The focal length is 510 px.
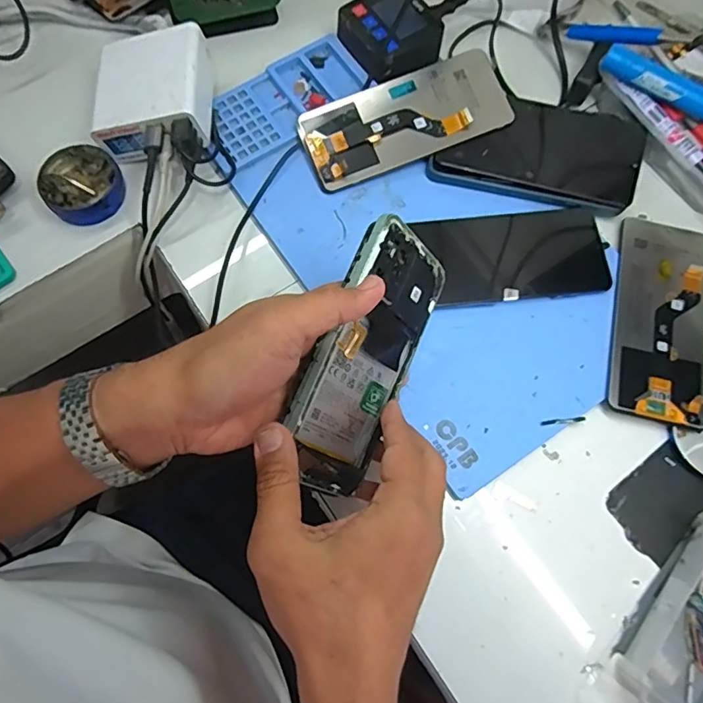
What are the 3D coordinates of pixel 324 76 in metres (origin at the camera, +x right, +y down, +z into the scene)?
(-0.024, -0.234, 0.460)

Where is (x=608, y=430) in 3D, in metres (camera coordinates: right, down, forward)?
(0.188, 0.059, 0.383)

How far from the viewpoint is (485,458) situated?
0.361 m

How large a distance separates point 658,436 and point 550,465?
0.275 feet

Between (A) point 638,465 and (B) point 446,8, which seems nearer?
(A) point 638,465

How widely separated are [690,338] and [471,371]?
17.0 cm

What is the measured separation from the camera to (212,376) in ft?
0.760

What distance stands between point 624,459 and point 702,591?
0.312 feet

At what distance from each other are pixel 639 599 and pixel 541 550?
71 millimetres

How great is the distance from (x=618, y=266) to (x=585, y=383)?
101mm

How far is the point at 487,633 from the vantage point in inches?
13.04

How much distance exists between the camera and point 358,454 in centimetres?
32.8

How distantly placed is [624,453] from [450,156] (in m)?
0.264

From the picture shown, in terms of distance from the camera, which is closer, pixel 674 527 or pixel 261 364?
pixel 261 364

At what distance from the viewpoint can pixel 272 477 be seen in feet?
0.833

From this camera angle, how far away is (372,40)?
0.442 meters

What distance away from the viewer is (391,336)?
32.7 cm

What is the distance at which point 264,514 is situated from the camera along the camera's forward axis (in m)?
0.239

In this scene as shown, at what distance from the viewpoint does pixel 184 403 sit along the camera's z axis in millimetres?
239

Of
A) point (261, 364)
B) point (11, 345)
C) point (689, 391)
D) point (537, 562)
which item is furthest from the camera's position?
point (11, 345)

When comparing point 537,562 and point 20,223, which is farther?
point 20,223

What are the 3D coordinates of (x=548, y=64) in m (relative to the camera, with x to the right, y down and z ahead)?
(0.178, -0.259, 0.497)

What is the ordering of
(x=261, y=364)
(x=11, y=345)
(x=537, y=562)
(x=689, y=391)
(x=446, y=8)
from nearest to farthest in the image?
(x=261, y=364), (x=537, y=562), (x=689, y=391), (x=11, y=345), (x=446, y=8)
